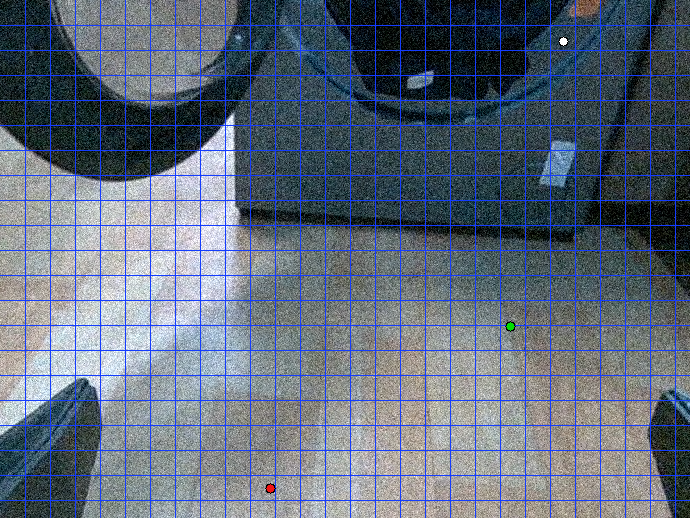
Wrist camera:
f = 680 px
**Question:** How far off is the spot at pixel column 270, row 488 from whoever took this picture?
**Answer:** Estimated at 731 mm.

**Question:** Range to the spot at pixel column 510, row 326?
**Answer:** The depth is 1020 mm.

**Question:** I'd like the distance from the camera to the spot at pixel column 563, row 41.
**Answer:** The camera is 1013 mm from the spot at pixel column 563, row 41.

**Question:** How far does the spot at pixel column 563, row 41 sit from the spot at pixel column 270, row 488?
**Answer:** Roughly 746 mm.

